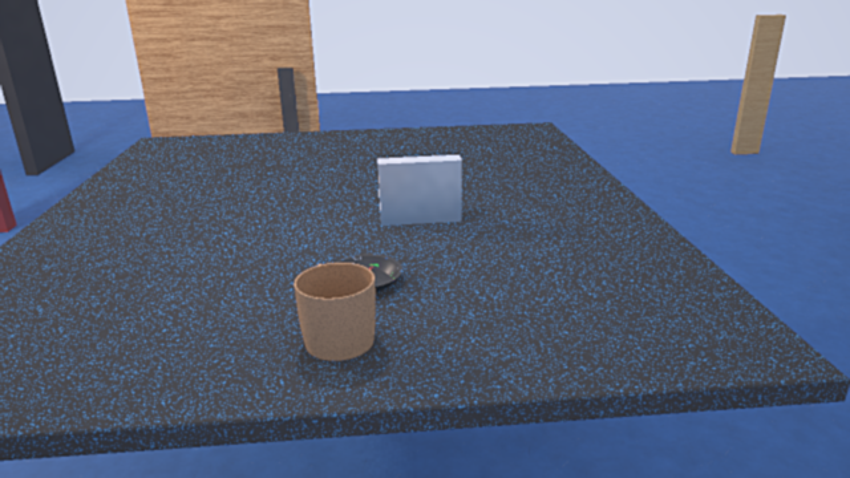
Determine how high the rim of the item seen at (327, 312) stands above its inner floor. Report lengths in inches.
2.9 inches
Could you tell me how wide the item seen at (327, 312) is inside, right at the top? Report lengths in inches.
3.3 inches
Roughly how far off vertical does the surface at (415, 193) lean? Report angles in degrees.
0°
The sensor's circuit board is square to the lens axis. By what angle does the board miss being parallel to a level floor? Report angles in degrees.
66°
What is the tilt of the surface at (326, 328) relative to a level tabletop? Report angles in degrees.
87°
